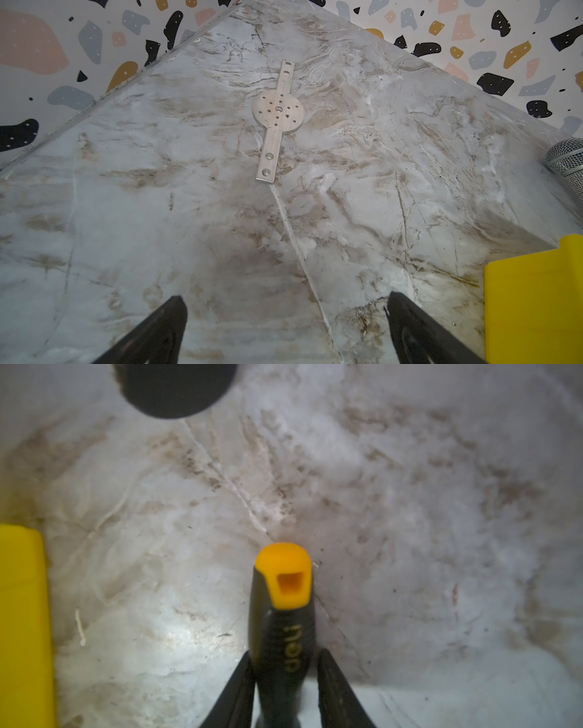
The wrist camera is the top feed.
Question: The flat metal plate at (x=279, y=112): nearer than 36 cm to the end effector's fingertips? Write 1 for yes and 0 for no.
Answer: 1

